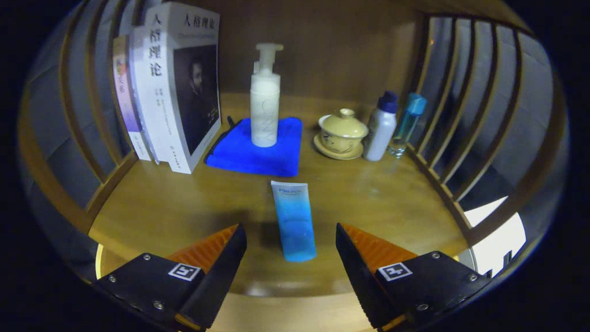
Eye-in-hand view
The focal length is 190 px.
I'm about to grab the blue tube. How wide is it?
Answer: About 0.035m.
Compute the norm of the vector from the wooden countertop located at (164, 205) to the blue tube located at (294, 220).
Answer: About 0.169m.
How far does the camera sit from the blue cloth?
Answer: About 0.275m.
